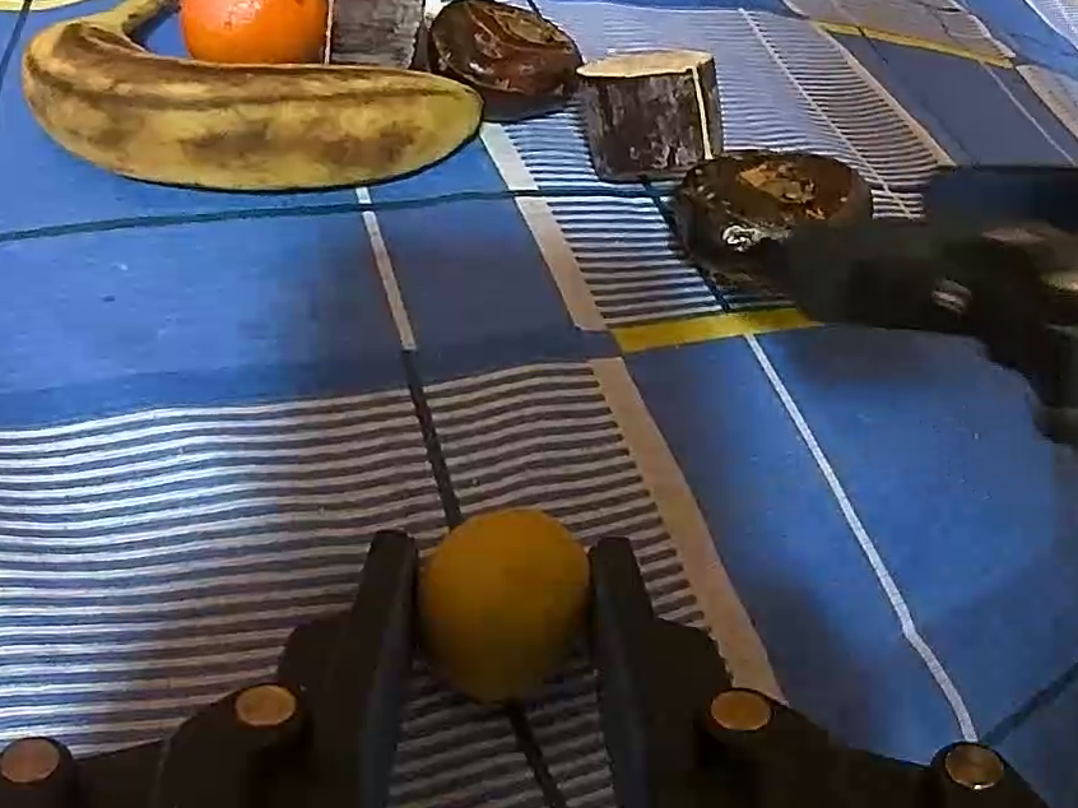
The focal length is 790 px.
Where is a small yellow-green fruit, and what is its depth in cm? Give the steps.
Pixel: (505, 583)
Edge pixels: (442, 675), (562, 525)
Size in pixels = sqrt((562 - 442)^2 + (675 - 525)^2) = 192 px
True size: about 2.8 cm
Distance from the camera = focal length * true size / size in pixels = 790 * 2.8 / 192 = 11.5 cm
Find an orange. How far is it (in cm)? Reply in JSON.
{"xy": [258, 3], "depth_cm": 17.4}
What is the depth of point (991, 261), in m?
0.095
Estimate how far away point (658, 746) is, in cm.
7.4
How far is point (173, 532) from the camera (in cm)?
11.7
